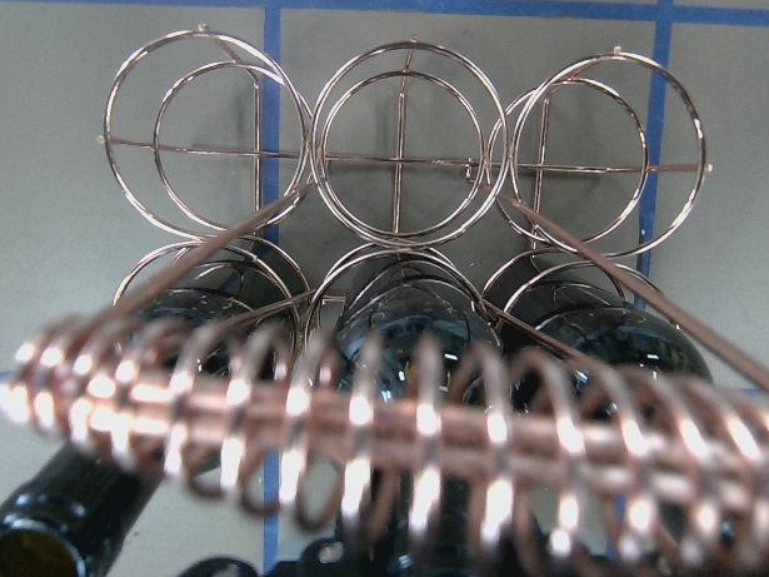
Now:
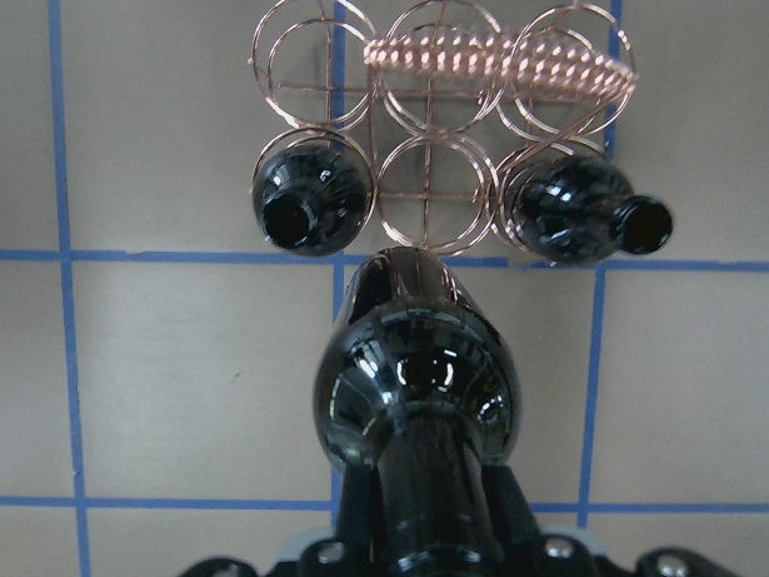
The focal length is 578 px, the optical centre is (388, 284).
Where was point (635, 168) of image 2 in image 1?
[682, 267]
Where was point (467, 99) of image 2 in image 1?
[450, 169]
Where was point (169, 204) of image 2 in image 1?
[38, 307]
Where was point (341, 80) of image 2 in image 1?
[275, 141]
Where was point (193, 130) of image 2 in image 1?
[68, 208]
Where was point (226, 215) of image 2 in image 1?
hidden
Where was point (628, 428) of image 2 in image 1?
out of view
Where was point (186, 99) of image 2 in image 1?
[59, 165]
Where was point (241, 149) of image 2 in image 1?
[137, 234]
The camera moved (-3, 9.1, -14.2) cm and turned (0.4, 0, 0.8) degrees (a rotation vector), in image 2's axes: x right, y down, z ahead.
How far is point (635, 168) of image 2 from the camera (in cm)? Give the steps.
Match in image 1: (682, 267)
Lens distortion: small
With the camera's turn undone = (682, 267) rotated by (-0.4, 0, -0.8) degrees = (682, 267)
Parallax in y = 267 - 168 = 99 px
Pixels from centre = 267 - 284 = -17 px
Depth = (focal length * move down - pixels from centre * move ahead) / parallax = (578 * 9.1 - (-17) * (-14.2)) / 99 = (5259.8 - 241.4) / 99 = 5018.4 / 99 = 50.7 cm
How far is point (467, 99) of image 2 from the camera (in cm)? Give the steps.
Match in image 1: (450, 169)
Lens distortion: small
With the camera's turn undone = (450, 169) rotated by (-0.4, 0, -0.8) degrees = (448, 172)
Parallax in y = 172 - 99 = 73 px
Pixels from centre = 172 - 284 = -112 px
Depth = (focal length * move down - pixels from centre * move ahead) / parallax = (578 * 9.1 - (-112) * (-14.2)) / 73 = (5259.8 - 1590.4) / 73 = 3669.4 / 73 = 50.3 cm
